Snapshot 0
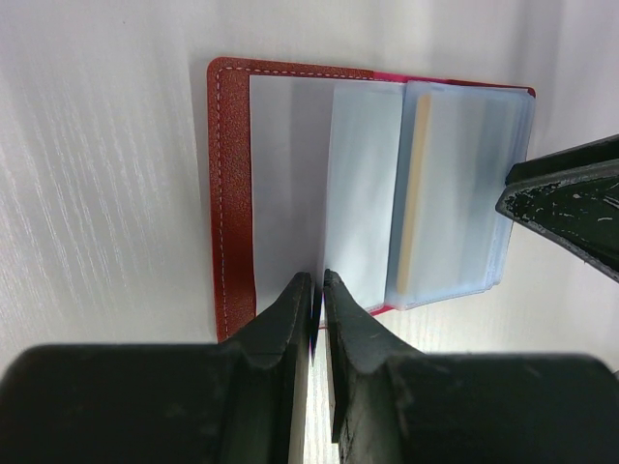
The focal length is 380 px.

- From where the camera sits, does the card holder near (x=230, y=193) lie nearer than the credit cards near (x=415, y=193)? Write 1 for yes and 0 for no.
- 1
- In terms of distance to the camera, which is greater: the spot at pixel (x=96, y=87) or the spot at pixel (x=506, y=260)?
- The spot at pixel (x=506, y=260).
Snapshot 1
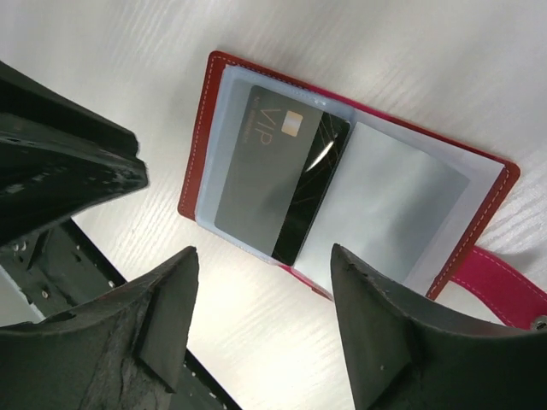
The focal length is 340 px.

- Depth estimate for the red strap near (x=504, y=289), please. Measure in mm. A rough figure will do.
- Depth: 150 millimeters.
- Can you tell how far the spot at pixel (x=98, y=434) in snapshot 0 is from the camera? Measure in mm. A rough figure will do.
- Depth: 30 millimeters.
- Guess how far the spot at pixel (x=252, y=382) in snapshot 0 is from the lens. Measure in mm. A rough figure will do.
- 43 millimeters.
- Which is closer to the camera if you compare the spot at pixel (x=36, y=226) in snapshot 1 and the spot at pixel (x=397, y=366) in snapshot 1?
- That would be the spot at pixel (x=397, y=366) in snapshot 1.
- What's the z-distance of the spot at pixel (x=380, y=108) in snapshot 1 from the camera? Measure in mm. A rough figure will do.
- Roughly 157 millimeters from the viewpoint.
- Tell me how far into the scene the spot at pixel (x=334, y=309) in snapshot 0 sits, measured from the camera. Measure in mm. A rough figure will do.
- Maybe 103 millimeters.
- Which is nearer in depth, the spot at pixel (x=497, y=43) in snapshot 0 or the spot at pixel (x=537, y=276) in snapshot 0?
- The spot at pixel (x=497, y=43) in snapshot 0 is in front.
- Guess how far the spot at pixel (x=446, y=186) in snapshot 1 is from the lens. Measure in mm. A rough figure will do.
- That's 148 millimeters.
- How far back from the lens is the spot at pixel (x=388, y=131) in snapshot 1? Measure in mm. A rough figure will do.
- That's 153 millimeters.
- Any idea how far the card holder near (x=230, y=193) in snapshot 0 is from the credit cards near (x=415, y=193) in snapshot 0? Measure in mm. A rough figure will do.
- 78 millimeters
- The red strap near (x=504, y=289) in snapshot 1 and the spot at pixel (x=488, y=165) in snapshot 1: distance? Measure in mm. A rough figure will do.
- Best guess: 58 millimeters.
